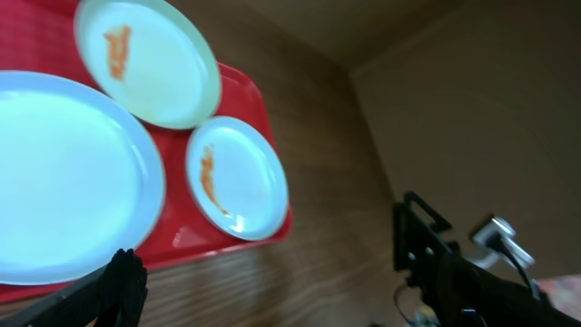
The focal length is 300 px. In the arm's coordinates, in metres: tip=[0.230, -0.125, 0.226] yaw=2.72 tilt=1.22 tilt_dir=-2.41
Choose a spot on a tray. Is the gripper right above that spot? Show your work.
Tray: at (184, 240)
Going straight down, the gripper lands at: (61, 318)
Gap right in the image ≈ 0.090 m
Gap up in the image ≈ 0.086 m
Image right, in the arm's axes = (cos(yaw), sin(yaw)) = (cos(2.72), sin(2.72)) = (-0.912, 0.409)
Image up, in the arm's axes = (-sin(yaw), cos(yaw)) = (-0.409, -0.912)
Move = gap right × image right + gap up × image up = 0.090 × (-0.912, 0.409) + 0.086 × (-0.409, -0.912) = (-0.117, -0.042) m
New position = tip + move = (0.230, -0.125) + (-0.117, -0.042) = (0.113, -0.167) m
Length of the move = √((-0.117)² + (-0.042)²) = 0.124 m
Lined up (within 0.02 m)? 0.124 ≥ 0.02, so no
